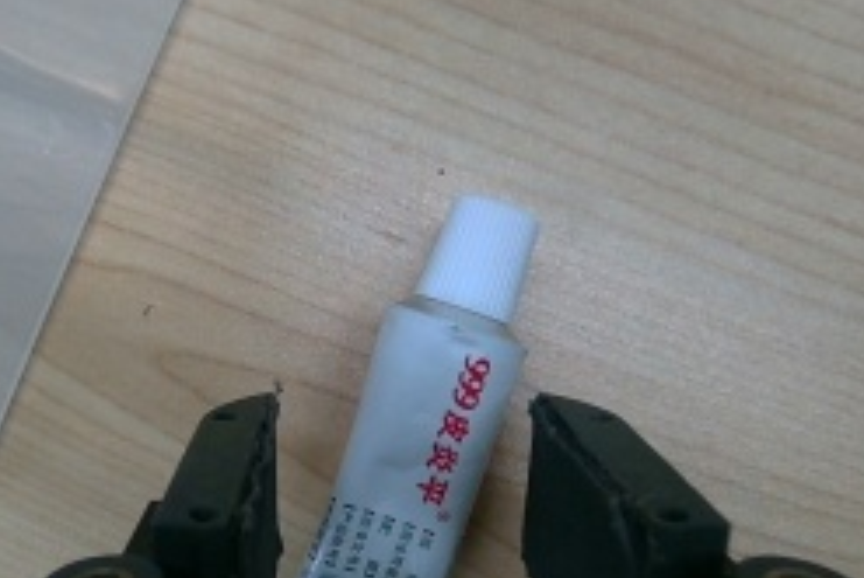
* **the tube near x=425, y=495 depth estimate:** 109 mm.
* **object width the white cap near x=484, y=253:** 13 mm.
